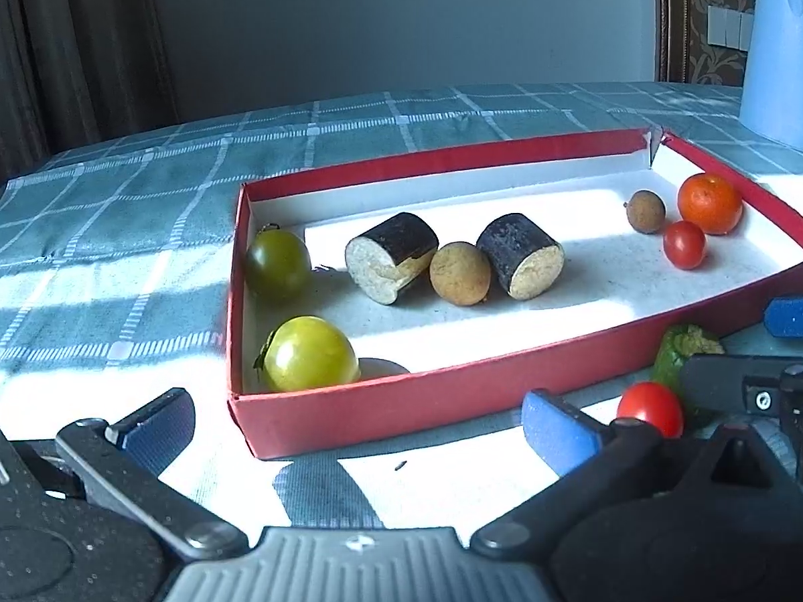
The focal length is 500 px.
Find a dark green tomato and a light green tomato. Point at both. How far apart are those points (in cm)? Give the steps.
Dark green tomato: pixel (278, 258), depth ≈ 23.3 cm
Light green tomato: pixel (307, 355), depth ≈ 17.3 cm
Offset in the image plane ≈ 4.1 cm
Depth offset = 23.3 - 17.3 = 6.0 cm
Distance = sqrt(offset in the image plane^2 + depth offset^2) = sqrt(4.1^2 + 6.0^2) = 7.3 cm
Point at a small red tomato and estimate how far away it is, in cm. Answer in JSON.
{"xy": [653, 403], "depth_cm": 14.4}
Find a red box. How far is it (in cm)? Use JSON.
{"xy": [776, 252], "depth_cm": 22.9}
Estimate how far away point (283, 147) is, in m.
0.464
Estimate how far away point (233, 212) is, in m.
0.346
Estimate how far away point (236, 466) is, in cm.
16.6
